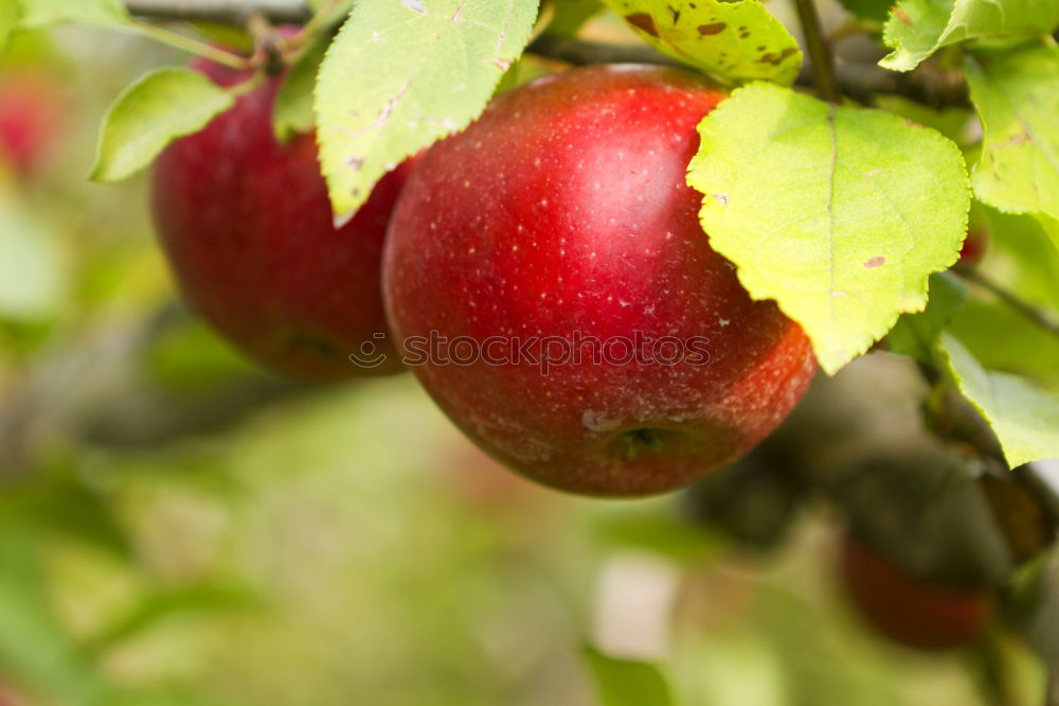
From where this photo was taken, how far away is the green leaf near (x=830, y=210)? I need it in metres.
About 0.265 m from the camera.
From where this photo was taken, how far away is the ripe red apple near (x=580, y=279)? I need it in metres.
About 0.279 m from the camera.
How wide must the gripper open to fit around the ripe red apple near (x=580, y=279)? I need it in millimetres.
Something like 75 mm.
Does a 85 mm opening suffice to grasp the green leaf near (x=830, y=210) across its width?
Yep
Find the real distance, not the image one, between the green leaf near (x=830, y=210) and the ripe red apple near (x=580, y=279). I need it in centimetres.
I'd say 4.4 cm.
